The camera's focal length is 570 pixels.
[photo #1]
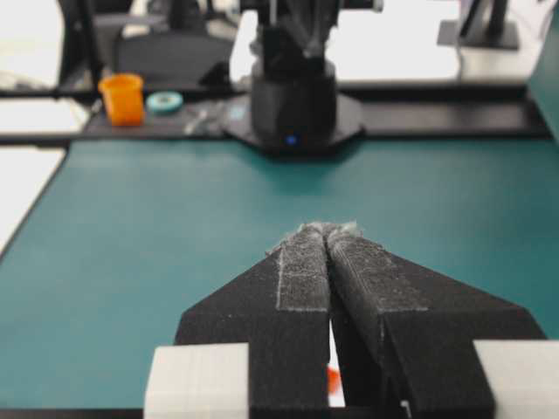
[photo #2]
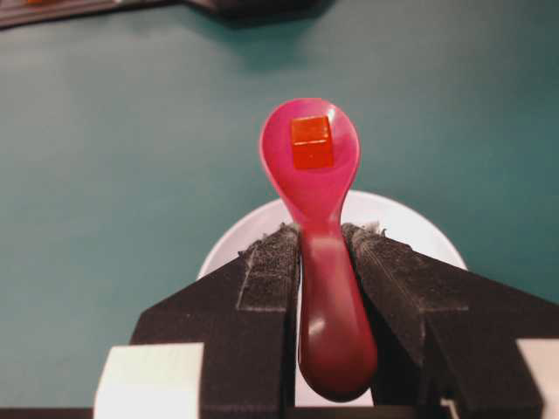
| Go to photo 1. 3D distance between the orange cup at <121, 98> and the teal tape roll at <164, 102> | 95 millimeters |
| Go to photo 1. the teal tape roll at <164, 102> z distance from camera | 907 millimeters |
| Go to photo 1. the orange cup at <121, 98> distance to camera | 825 millimeters |
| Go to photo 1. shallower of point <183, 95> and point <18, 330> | Point <18, 330> |
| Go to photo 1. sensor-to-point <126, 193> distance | 699 millimeters |
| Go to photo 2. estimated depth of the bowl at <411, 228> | 347 millimeters |
